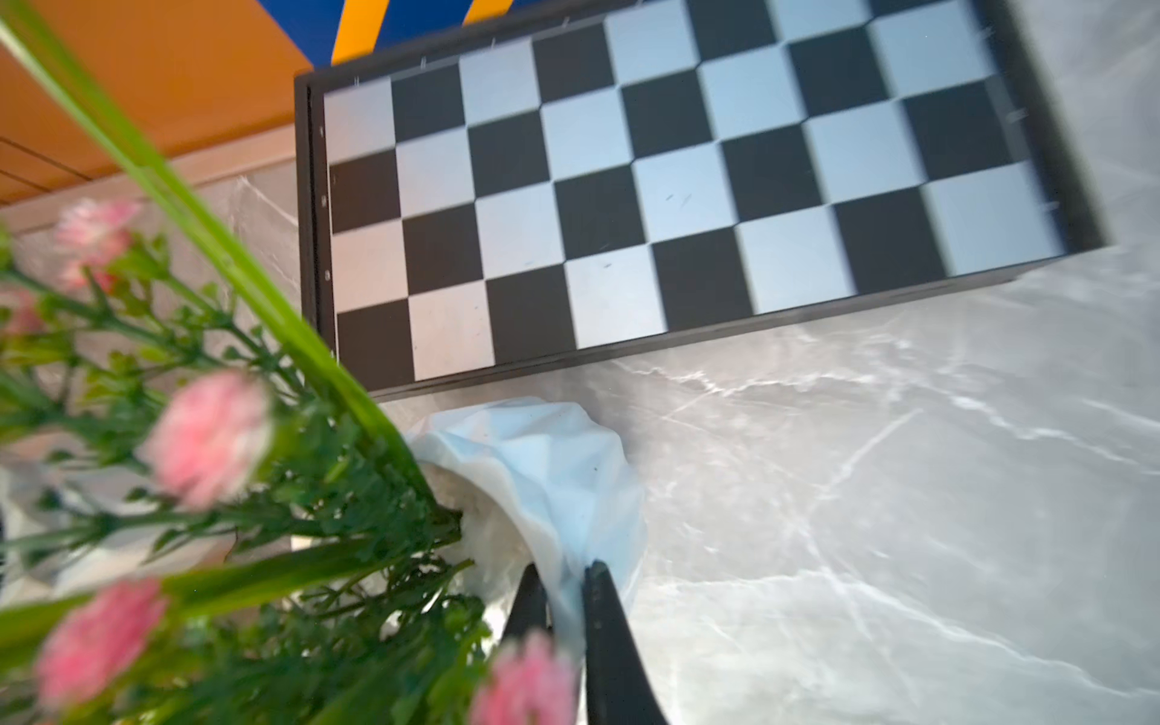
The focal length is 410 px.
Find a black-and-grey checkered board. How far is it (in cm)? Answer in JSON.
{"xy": [674, 164], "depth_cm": 17.3}
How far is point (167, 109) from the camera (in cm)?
25.1
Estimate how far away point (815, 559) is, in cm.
17.7
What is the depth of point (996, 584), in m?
0.17
